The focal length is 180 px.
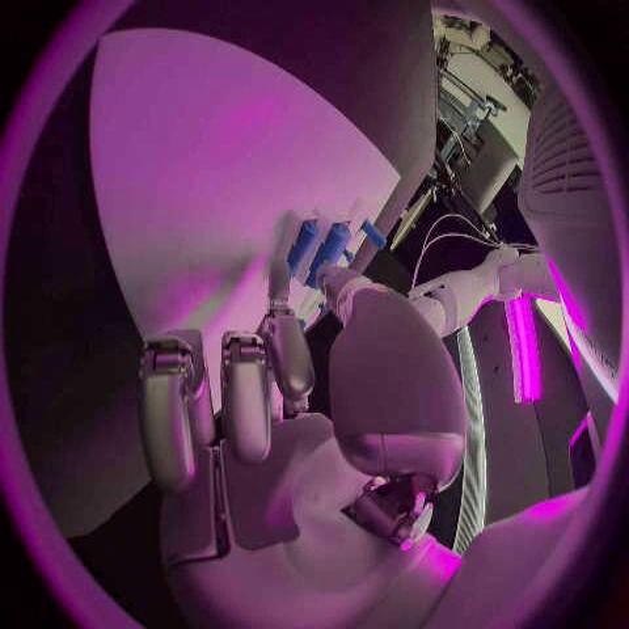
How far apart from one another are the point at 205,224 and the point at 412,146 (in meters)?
0.328

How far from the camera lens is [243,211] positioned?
0.090 metres

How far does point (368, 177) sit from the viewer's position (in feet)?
0.583

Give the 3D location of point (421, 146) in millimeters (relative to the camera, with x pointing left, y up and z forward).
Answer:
(-223, 269, 249)

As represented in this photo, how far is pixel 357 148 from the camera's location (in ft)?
0.416

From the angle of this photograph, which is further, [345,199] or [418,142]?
[418,142]

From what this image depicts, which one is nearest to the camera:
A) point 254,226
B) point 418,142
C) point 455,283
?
point 254,226

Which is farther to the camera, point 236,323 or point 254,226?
point 236,323

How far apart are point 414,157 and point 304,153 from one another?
1.091 feet

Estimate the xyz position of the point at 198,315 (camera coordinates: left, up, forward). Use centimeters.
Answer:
(7.9, -0.1, 11.1)

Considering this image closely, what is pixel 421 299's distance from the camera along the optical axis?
0.330 meters

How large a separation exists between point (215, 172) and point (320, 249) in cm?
11.0

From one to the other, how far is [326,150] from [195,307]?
0.413ft

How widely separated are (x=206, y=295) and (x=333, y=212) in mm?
137

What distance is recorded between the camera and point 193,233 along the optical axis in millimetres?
72

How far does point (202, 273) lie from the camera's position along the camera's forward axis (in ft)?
0.303

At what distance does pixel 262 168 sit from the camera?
0.080 m

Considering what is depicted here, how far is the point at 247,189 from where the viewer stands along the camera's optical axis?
0.269 feet

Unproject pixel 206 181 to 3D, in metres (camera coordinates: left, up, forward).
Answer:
(0.046, 0.047, 0.062)

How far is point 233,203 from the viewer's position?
81 millimetres

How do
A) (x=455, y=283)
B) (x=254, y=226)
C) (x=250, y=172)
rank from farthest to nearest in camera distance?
(x=455, y=283) → (x=254, y=226) → (x=250, y=172)

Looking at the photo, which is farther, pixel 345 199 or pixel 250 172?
pixel 345 199

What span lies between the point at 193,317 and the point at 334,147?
0.142 m
